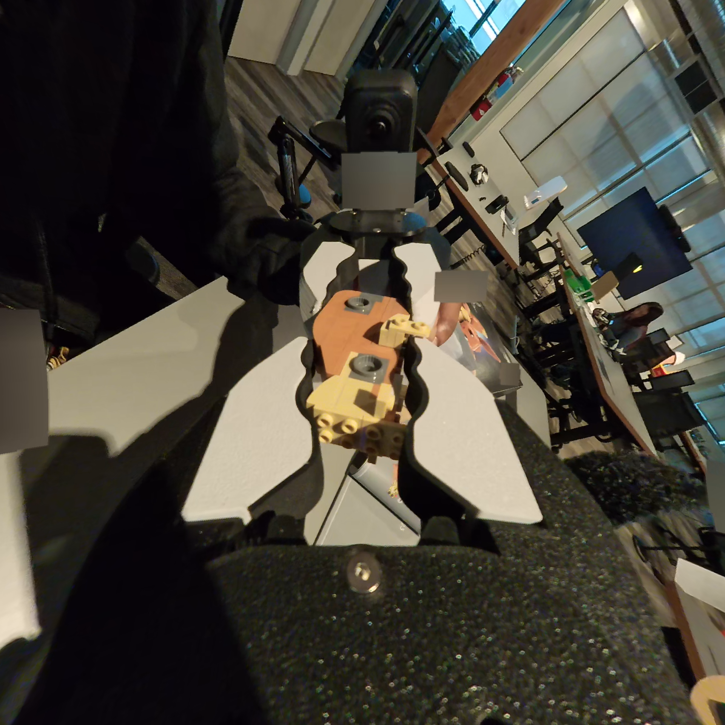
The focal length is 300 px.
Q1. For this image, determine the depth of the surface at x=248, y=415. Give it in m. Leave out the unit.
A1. 0.085

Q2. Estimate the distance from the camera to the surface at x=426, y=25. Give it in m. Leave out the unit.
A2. 1.305

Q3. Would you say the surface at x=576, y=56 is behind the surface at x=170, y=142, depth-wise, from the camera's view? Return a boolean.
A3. True

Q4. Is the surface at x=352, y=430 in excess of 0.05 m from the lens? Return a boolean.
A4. True

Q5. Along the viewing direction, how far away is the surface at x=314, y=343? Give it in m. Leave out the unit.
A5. 0.131

